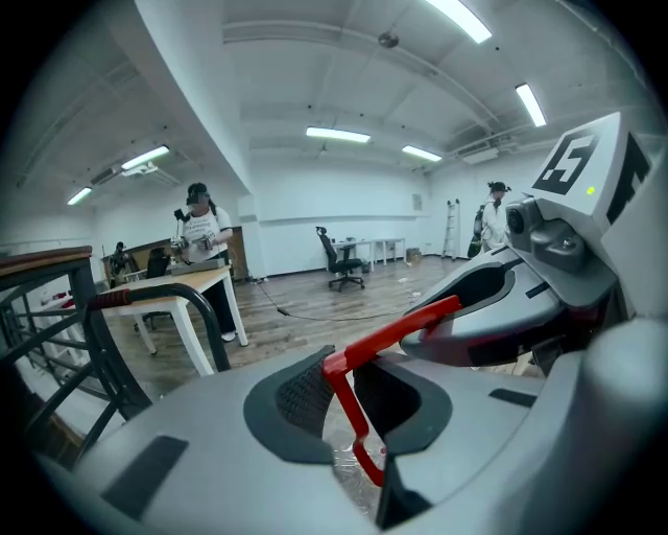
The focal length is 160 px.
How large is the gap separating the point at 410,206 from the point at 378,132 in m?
2.694

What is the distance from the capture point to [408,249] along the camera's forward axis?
4961 millimetres

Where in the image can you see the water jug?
(350, 460)

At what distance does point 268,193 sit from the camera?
3461 mm

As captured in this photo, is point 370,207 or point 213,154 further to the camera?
point 370,207

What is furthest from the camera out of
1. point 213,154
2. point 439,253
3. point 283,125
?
point 439,253

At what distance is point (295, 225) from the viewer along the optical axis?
3.890 metres

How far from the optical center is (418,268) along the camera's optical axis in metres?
3.754

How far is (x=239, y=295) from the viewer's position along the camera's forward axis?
2673 millimetres

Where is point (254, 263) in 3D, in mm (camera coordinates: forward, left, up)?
(3603, 2054, 99)

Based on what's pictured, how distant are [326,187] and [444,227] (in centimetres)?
399.8

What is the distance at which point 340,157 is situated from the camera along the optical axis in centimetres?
381.8

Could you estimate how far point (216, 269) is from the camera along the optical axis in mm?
1028

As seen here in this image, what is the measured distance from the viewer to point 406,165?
4275 mm

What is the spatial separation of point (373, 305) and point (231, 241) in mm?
3587

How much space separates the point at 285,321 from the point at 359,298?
1.065 meters

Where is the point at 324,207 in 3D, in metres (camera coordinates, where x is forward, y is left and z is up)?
(3.961, 0.369, 1.576)

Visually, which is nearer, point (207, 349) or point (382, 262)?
point (207, 349)
